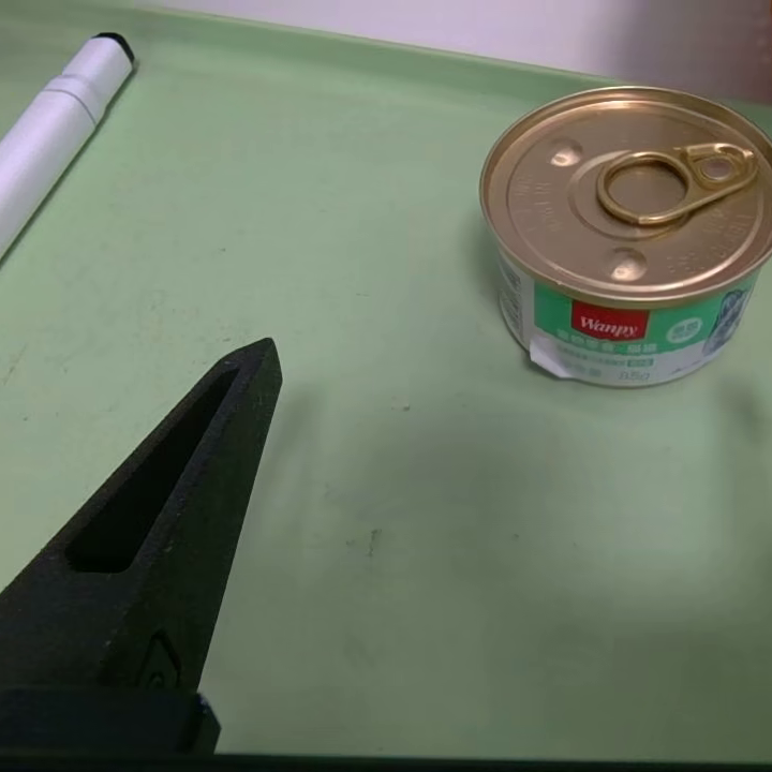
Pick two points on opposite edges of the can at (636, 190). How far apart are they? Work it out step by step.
Real size ≈ 7.4 cm
Edges: (618, 87), (669, 379)
Size in pixels = √((669 - 618)² + (379 - 87)²) = 296 px
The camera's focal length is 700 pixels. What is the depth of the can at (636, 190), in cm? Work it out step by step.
Depth = focal length · real size / size in pixels = 700 · 7.4 / 296 = 17.5 cm
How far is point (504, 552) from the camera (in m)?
0.149
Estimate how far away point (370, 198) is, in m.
0.212
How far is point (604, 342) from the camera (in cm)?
15.4
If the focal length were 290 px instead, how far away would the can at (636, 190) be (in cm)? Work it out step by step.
Depth = focal length · real size / size in pixels = 290 · 7.4 / 296 = 7.2 cm
